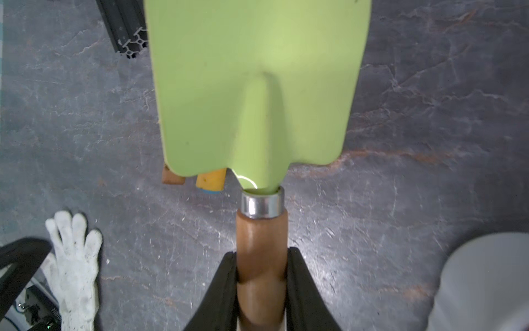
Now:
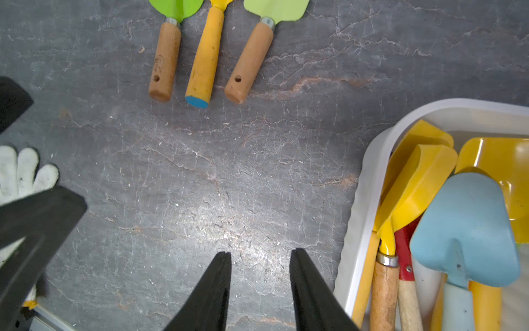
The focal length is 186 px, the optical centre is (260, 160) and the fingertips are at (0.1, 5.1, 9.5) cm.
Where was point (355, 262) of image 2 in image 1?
out of view
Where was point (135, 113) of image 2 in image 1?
[158, 186]
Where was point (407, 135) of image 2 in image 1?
out of view
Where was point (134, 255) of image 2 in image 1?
[168, 325]
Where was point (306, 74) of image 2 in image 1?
[348, 146]
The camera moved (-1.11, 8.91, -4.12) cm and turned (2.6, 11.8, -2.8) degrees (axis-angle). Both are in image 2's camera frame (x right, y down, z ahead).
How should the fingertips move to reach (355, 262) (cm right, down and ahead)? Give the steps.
In image 1: out of view, so can't triangulate
Depth by eye ≈ 14.4 cm
Right of the camera ≈ 7.4 cm
Down from the camera ≈ 7.4 cm
Offset = (right, down, depth) − fingertips = (7.4, 7.4, 14.4) − (0.1, 5.1, 9.5) = (7.3, 2.3, 4.9) cm
Would the fingertips close on that exact spot? no
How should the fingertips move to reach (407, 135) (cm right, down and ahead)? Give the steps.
In image 1: out of view, so can't triangulate
Depth by eye ≈ 14.4 cm
Right of the camera = (x − centre x) × depth ÷ focal length = (407 − 260) × 14.4 ÷ 186 = 11.4 cm
Down from the camera = (y − centre y) × depth ÷ focal length = (135 − 160) × 14.4 ÷ 186 = -1.9 cm
Offset = (right, down, depth) − fingertips = (11.4, -1.9, 14.4) − (0.1, 5.1, 9.5) = (11.3, -7.0, 4.9) cm
Would the fingertips close on that exact spot? no
